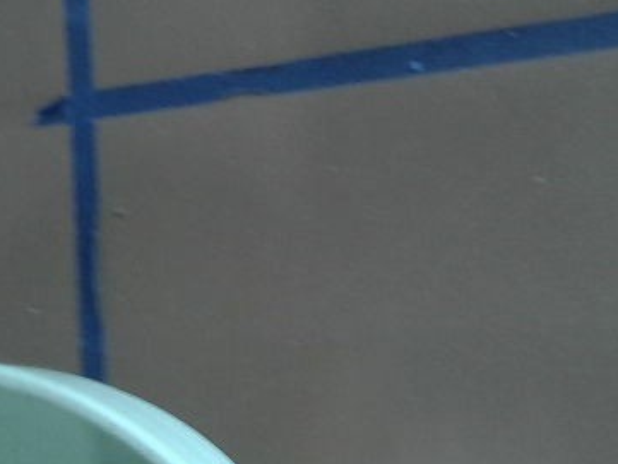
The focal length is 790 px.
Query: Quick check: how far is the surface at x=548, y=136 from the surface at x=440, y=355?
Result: approximately 0.076 m
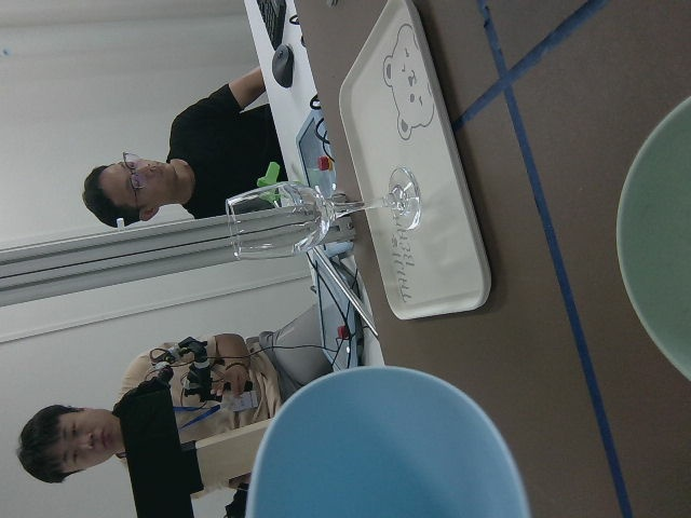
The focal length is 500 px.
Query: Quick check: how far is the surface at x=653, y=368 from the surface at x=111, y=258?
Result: approximately 0.584 m
